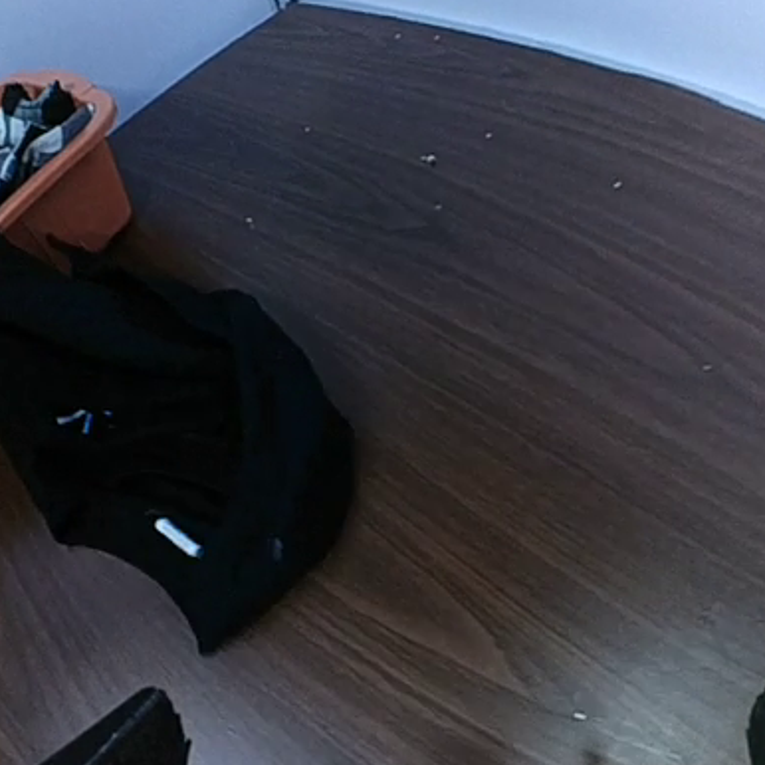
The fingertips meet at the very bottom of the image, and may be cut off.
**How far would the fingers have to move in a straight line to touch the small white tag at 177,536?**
About 11.1 inches.

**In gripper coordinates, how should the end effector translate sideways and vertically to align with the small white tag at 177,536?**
Left 6.0 inches and down 4.9 inches.

